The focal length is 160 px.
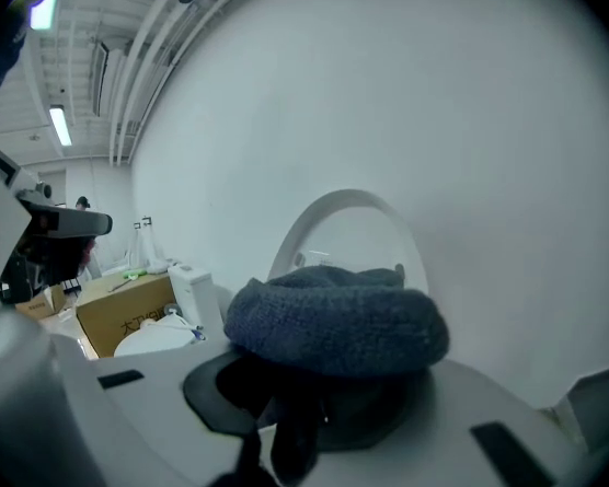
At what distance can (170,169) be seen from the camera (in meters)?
1.038

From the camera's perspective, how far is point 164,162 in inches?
43.33

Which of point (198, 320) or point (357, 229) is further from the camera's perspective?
point (198, 320)

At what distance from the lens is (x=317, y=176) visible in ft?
1.512

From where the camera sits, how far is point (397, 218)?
0.307 m

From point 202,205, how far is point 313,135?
28.28 inches

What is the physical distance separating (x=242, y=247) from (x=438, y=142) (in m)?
0.753

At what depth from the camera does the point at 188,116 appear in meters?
0.801

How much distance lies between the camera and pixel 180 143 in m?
0.900

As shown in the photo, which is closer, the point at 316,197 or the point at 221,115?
the point at 316,197

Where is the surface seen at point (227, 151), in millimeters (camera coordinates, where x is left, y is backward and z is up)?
(343, -646, 413)

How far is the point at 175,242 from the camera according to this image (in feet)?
3.710

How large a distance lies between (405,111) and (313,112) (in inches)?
10.14

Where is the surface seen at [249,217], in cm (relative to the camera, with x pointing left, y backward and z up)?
(22.1, -63.7, 10.6)

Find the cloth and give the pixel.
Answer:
[335,317]

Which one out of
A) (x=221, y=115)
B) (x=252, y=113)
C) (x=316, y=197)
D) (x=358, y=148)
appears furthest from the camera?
(x=221, y=115)

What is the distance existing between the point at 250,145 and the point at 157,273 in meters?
1.026

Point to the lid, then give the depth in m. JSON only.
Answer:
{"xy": [352, 236], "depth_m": 0.387}

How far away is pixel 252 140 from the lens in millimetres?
561
